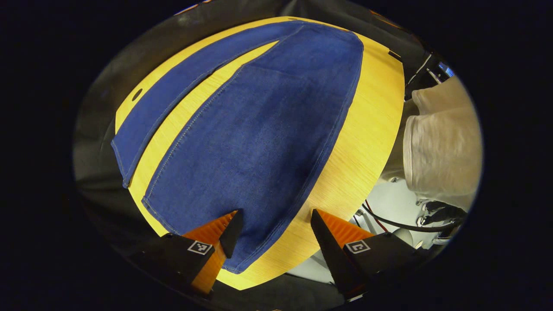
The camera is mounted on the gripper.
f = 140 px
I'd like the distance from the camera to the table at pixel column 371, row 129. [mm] About 156 mm
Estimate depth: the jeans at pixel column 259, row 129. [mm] About 160 mm
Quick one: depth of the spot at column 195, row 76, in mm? About 196 mm
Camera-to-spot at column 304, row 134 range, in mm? About 157 mm
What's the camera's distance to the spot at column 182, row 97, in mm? About 191 mm
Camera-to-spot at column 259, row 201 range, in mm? About 144 mm
